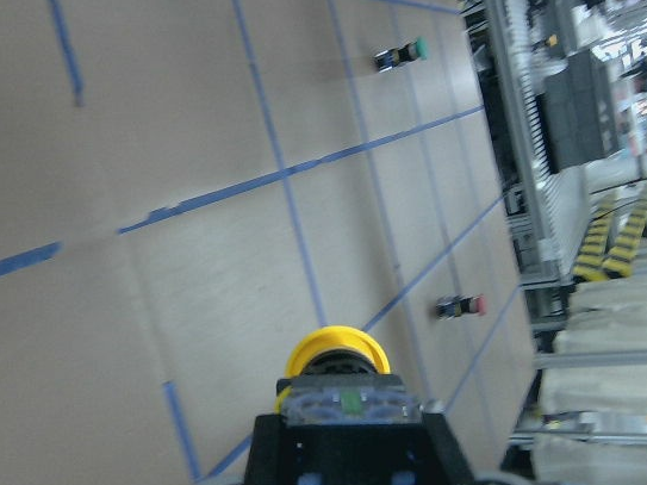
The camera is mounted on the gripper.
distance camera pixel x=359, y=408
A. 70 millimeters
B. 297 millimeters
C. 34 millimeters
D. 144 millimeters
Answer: D.
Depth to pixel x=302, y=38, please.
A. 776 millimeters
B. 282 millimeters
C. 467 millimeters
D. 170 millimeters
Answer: A.
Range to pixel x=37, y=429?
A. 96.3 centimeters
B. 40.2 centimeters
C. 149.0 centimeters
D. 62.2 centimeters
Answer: B.
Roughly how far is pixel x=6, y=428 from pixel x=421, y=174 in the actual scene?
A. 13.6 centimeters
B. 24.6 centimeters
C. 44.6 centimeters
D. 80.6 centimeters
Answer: D.
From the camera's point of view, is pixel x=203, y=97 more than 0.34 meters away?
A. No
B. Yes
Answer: B.
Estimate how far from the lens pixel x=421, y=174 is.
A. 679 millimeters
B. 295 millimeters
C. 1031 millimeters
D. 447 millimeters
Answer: C.
